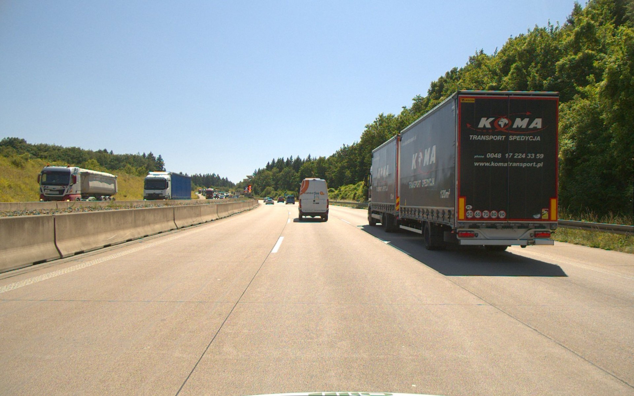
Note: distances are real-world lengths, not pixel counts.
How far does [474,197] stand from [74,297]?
8360 millimetres

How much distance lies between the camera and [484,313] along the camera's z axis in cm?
738

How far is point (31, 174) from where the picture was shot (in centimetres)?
6795

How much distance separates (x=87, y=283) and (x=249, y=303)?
3474 mm

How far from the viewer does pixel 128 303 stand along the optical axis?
7743 mm

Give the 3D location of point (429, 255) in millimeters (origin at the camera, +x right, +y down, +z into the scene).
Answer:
(3016, 1623, 15037)

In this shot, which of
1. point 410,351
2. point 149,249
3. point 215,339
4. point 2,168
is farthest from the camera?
point 2,168

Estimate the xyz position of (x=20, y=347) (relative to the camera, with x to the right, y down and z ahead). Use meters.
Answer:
(-3.10, 1.49, 5.47)

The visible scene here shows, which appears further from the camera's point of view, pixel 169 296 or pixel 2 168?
pixel 2 168

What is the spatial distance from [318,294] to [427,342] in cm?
305

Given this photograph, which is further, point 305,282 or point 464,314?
point 305,282

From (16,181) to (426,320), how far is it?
6254cm

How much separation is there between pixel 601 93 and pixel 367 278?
18806 millimetres

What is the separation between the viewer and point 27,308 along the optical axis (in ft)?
24.0

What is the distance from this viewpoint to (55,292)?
8.51 metres

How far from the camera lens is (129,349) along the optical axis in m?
5.42

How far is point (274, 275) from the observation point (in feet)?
35.3

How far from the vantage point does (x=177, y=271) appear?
1121 centimetres

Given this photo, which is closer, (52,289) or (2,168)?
(52,289)

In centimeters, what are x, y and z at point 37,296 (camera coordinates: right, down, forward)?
(-437, 149, 818)

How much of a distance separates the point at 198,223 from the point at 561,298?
23.5 metres

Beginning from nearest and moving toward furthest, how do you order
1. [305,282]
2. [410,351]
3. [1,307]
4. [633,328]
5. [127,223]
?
[410,351], [633,328], [1,307], [305,282], [127,223]

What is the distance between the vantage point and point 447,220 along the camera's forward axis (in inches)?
551
